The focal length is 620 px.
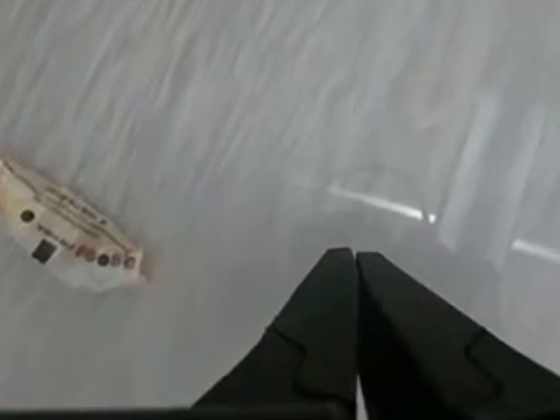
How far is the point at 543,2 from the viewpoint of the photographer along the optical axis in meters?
0.233

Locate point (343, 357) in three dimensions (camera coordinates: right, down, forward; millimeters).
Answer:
(7, 16, 70)

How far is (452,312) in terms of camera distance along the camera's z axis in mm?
81

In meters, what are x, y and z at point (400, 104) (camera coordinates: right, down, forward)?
(0.046, -0.041, 0.236)

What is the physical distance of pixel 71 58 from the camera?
25.0cm

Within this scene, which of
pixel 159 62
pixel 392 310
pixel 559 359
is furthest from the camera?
pixel 159 62

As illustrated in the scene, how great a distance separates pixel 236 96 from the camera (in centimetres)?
24.3

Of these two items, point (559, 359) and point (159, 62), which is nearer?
point (559, 359)

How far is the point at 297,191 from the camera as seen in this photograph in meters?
0.239

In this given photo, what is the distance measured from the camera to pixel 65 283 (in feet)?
0.806

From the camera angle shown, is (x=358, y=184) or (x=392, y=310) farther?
(x=358, y=184)

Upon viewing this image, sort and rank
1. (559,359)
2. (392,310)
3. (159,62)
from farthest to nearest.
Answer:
(159,62)
(559,359)
(392,310)

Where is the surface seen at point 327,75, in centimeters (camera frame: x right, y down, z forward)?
(1.9, -5.3, 24.0)

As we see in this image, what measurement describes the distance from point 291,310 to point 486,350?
2.4 centimetres

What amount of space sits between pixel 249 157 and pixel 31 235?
3.37 inches

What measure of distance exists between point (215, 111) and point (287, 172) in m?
0.038

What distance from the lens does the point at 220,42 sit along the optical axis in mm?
245

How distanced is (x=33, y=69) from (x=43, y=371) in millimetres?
120

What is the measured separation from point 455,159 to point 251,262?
8.7cm

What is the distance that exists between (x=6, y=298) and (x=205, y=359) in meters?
0.082

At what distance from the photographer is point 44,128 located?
0.250m

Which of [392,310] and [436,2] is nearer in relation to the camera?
[392,310]

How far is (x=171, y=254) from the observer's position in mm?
242
